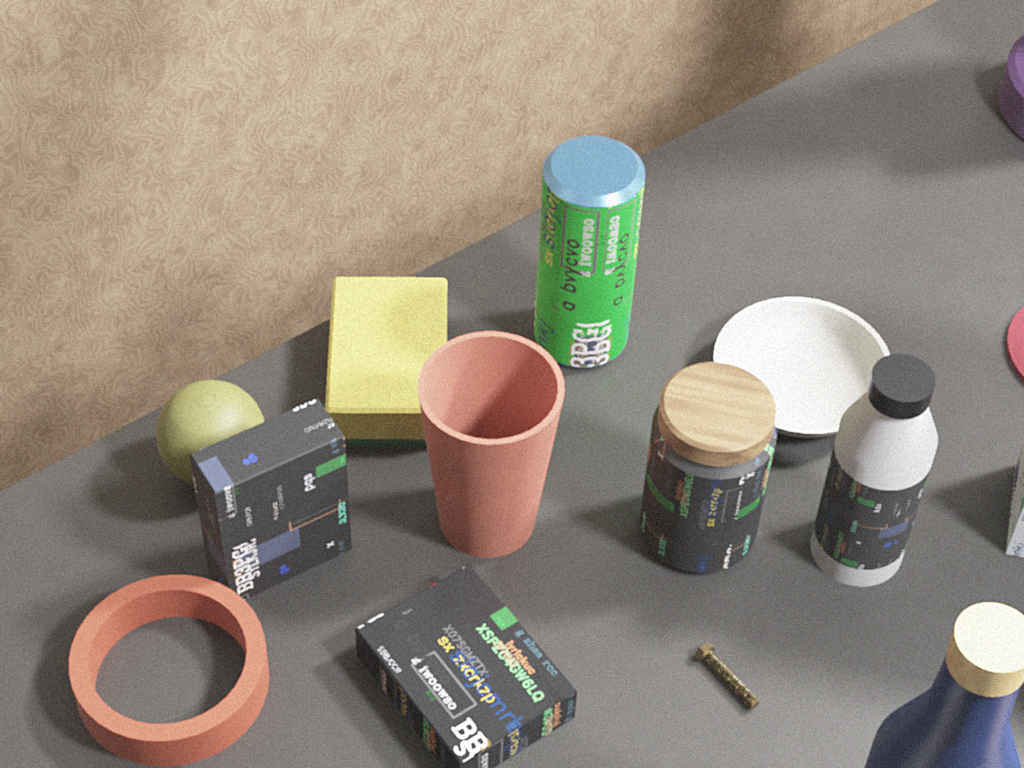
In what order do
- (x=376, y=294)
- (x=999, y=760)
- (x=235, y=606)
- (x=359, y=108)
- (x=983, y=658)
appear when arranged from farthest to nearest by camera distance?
1. (x=359, y=108)
2. (x=376, y=294)
3. (x=235, y=606)
4. (x=999, y=760)
5. (x=983, y=658)

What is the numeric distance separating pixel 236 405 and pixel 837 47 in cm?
98.8

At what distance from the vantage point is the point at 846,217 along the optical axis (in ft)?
3.88

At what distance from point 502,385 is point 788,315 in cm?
20.2

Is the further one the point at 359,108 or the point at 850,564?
the point at 359,108

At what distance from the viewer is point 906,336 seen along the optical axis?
112.1 centimetres

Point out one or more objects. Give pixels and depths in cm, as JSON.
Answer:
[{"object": "can", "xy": [587, 249], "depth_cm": 102.2}, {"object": "bottle", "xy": [877, 474], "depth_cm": 93.9}]

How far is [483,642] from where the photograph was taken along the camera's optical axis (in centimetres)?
95.1

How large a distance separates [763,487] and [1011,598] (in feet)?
0.48

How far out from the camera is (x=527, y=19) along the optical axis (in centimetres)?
151.6

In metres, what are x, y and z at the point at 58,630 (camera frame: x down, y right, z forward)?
(0.123, -0.227, 0.980)

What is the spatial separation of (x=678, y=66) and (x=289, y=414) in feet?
2.72

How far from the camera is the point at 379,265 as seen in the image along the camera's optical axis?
1.60 meters

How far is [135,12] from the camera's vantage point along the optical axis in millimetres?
1262

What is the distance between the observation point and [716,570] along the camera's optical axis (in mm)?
1005

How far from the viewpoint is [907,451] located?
0.93 metres

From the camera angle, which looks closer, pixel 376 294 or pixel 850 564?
pixel 850 564

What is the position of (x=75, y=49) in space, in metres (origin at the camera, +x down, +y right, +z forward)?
(-0.213, -0.279, 1.250)
